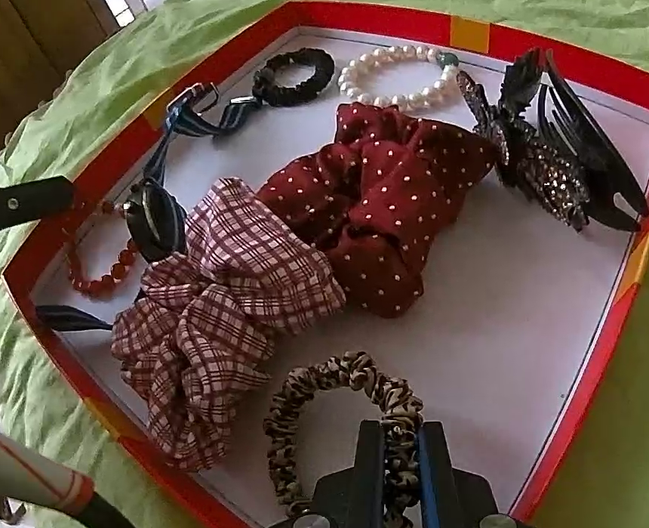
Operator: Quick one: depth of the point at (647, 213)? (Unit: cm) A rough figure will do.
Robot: 13 centimeters
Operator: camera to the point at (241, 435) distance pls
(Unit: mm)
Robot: 148 millimeters
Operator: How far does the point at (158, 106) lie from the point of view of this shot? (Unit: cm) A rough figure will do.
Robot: 26 centimeters
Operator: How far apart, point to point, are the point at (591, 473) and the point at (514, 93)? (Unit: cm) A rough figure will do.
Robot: 15 centimeters
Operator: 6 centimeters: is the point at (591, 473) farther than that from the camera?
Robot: Yes
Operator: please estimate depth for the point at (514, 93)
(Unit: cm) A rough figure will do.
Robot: 17 centimeters
